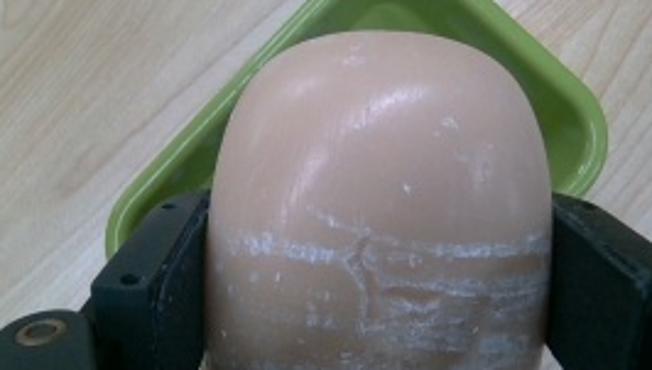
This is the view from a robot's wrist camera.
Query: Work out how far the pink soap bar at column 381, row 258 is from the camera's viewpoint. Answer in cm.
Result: 6.8 centimeters
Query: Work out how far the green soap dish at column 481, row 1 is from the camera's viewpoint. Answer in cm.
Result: 15.4 centimeters
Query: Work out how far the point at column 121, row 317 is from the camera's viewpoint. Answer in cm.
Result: 6.6 centimeters
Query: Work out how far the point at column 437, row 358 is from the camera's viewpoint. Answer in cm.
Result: 6.9 centimeters
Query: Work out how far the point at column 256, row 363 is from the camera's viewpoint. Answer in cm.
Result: 7.2 centimeters
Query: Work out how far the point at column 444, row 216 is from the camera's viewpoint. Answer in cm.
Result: 6.8 centimeters
